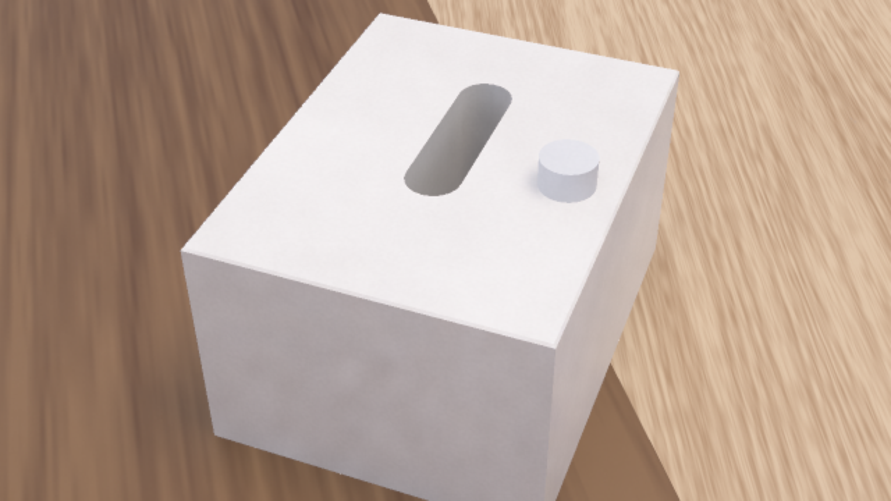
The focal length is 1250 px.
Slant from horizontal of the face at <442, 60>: 0 degrees
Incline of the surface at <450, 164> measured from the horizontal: 90 degrees
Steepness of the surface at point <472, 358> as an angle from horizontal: 90 degrees
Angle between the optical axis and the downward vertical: 50 degrees
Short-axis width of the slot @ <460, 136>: 1.2 cm
